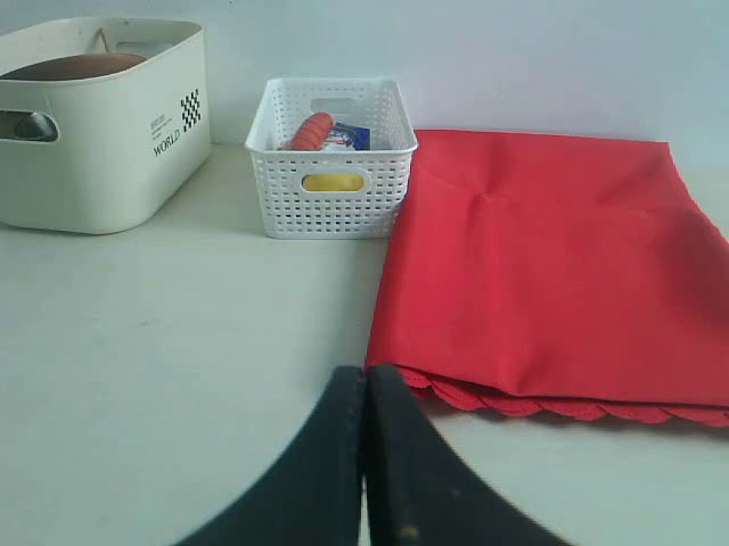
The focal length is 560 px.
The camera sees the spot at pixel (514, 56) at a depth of 60.9cm.
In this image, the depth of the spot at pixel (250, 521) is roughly 6.5cm.
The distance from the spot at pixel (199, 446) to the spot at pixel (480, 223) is 30.8cm.
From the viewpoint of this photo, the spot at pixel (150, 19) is 62.6cm away.
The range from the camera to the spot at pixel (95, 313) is 41.5cm.
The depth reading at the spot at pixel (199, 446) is 31.9cm.
